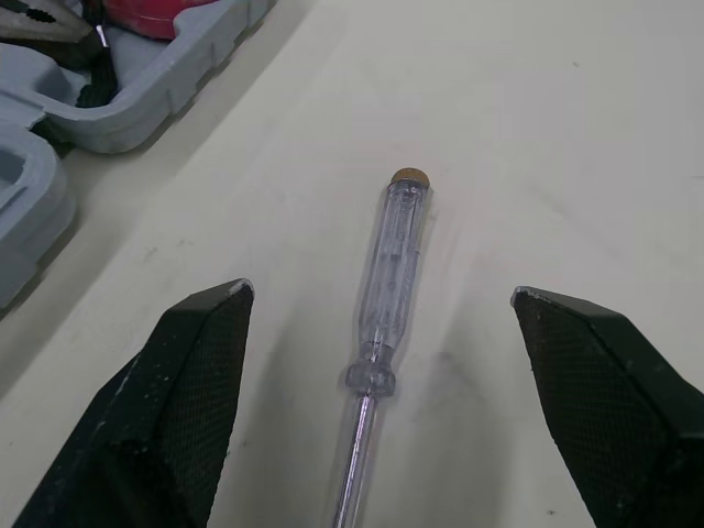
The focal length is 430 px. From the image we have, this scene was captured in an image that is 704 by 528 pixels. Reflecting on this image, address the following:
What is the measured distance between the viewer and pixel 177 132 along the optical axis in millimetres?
142

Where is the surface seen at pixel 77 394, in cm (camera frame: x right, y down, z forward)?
(-6.9, 3.1, 10.6)

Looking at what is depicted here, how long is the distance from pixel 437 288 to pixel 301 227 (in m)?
0.046

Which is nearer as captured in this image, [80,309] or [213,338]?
[213,338]

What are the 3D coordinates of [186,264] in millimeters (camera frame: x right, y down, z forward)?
(-49, -1, 124)

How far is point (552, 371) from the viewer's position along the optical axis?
0.085 m

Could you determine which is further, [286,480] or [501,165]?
[501,165]

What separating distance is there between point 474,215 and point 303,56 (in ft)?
0.299

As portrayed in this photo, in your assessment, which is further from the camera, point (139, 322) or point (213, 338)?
point (139, 322)

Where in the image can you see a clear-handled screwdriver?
[386,274]

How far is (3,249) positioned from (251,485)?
0.272 ft

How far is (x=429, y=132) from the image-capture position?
0.155m

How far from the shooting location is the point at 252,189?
0.450ft

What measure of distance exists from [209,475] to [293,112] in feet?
0.399

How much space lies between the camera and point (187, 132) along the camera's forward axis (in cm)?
14.3

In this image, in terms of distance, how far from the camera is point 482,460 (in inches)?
4.31

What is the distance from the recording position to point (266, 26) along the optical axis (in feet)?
0.554

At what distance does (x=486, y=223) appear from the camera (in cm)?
14.0
